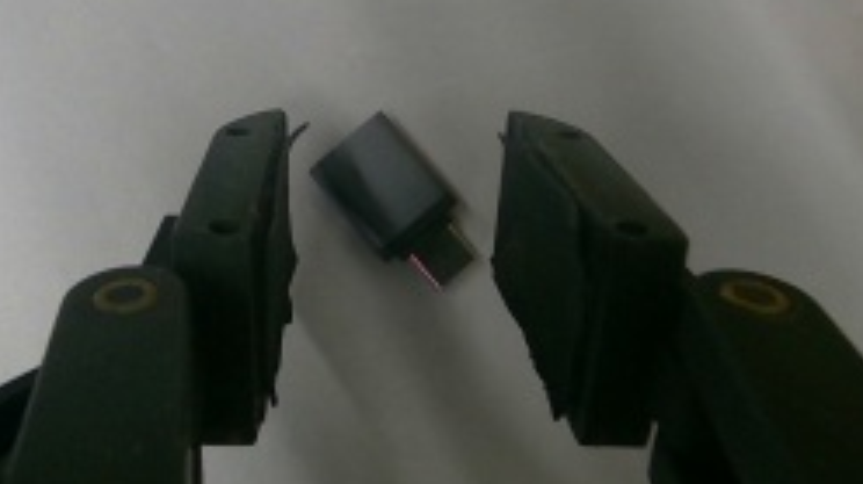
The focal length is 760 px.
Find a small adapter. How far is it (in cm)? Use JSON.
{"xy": [391, 193], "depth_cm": 11.4}
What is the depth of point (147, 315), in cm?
6.7
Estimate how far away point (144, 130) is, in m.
0.121
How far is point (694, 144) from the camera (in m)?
0.121
